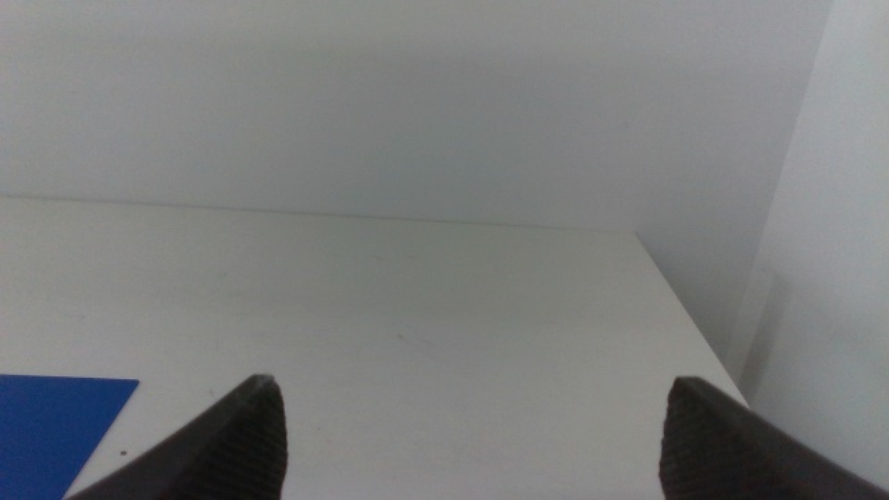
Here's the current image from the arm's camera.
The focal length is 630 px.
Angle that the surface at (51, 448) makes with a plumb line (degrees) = 88
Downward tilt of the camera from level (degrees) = 24
